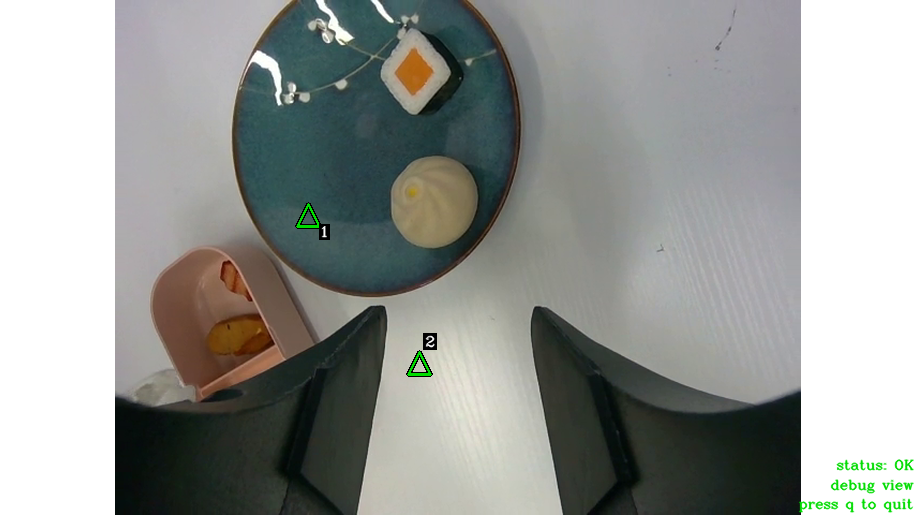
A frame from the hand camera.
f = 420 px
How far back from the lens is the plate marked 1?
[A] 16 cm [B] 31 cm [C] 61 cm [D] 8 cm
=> [B] 31 cm
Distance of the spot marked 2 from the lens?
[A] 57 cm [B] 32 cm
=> [B] 32 cm
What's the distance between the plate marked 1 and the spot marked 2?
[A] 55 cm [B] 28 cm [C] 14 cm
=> [C] 14 cm
